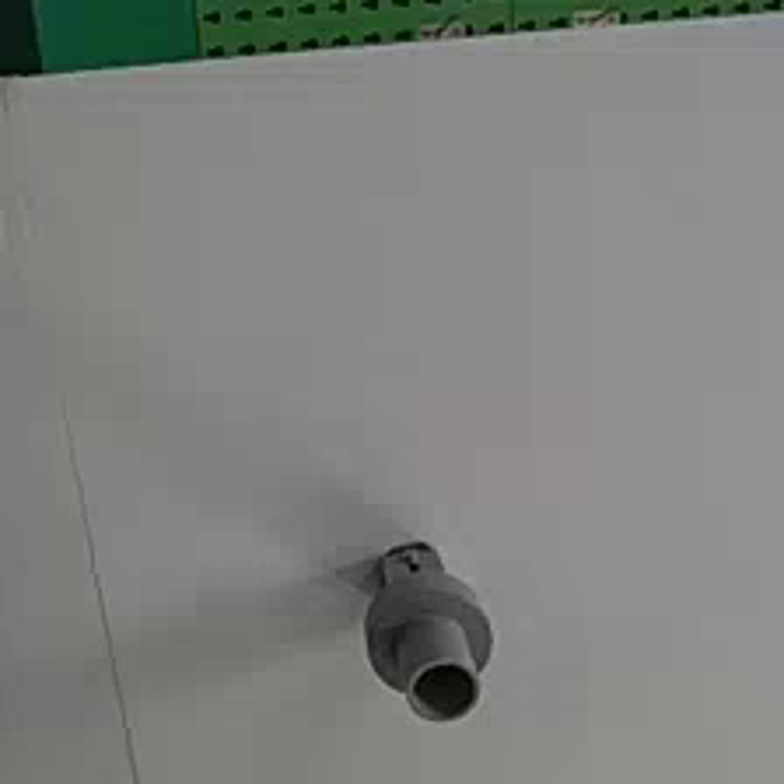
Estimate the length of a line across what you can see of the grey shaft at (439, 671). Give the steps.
Actual size ≈ 5.2 cm
Edges: (423, 622), (455, 718)
Size in pixels = √((455 - 423)² + (718 - 622)²) = 101 px
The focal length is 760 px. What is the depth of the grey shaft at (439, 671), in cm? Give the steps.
Distance = focal length · actual size / size in pixels = 760 · 5.2 / 101 = 39.1 cm
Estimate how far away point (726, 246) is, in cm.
43.3
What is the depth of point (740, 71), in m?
0.407
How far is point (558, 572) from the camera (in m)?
0.488
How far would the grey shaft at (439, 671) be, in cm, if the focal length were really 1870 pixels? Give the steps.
Distance = focal length · actual size / size in pixels = 1870 · 5.2 / 101 = 96.3 cm
